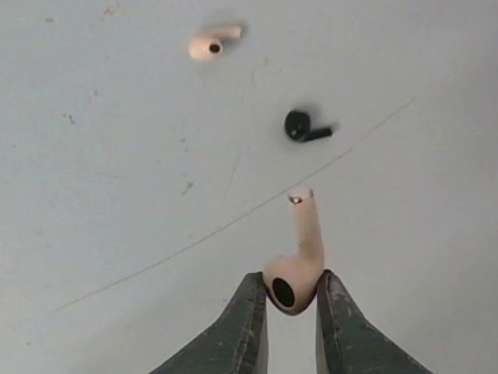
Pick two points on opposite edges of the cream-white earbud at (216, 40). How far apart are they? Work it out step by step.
True size: about 3.3 cm
Opposite edges: (189, 54), (242, 28)
Apparent size = sqrt((242 - 189)^2 + (54 - 28)^2) = 59 px
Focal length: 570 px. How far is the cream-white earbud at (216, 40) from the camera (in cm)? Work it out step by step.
Depth = focal length * true size / apparent size = 570 * 3.3 / 59 = 31.9 cm
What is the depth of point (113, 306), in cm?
30.9
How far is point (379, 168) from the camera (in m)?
0.35
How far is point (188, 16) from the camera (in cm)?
29.8
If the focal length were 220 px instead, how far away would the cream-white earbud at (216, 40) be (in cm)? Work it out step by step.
Depth = focal length * true size / apparent size = 220 * 3.3 / 59 = 12.3 cm
